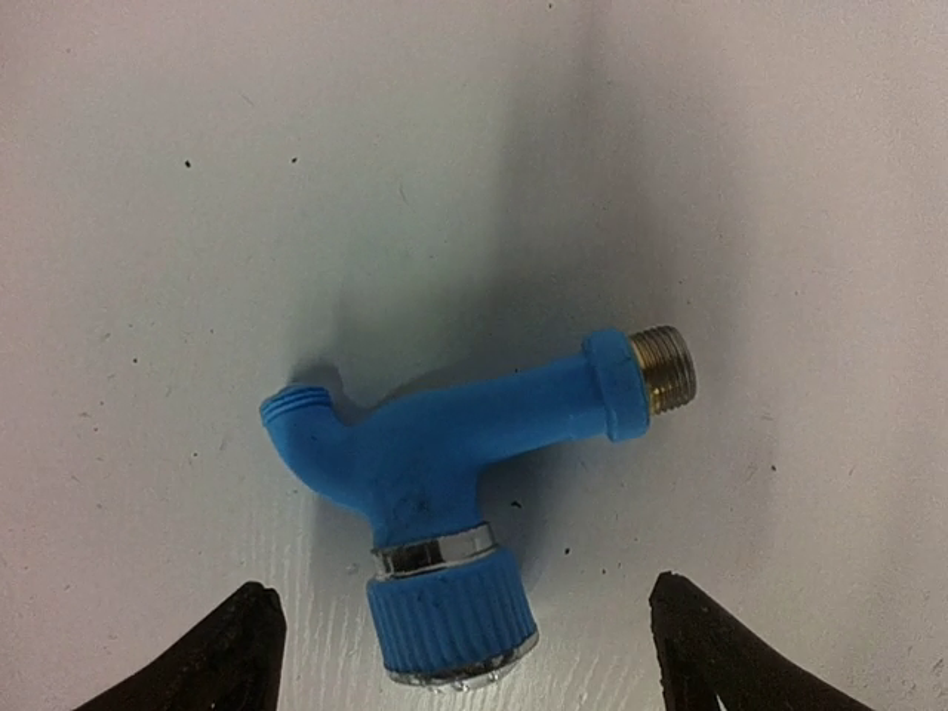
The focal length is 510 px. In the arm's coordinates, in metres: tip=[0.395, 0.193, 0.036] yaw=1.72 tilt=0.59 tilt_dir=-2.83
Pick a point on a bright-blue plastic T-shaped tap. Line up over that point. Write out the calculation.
Bright-blue plastic T-shaped tap: at (445, 459)
Where the gripper would land: (477, 600)
Gap right in the image ≈ -0.009 m
Gap up in the image ≈ 0.031 m
Image right, in the arm's axes = (cos(yaw), sin(yaw)) = (cos(1.72), sin(1.72)) = (-0.149, 0.989)
Image up, in the arm's axes = (-sin(yaw), cos(yaw)) = (-0.989, -0.149)
Move = gap right · image right + gap up · image up = -0.009 · (-0.149, 0.989) + 0.031 · (-0.989, -0.149) = (-0.029, -0.014) m
New position = tip + move = (0.395, 0.193) + (-0.029, -0.014) = (0.366, 0.179) m
Distance to move = √((-0.029)² + (-0.014)²) = 0.032 m
Lined up before moving (within 0.02 m)? 0.032 ≥ 0.02, so no
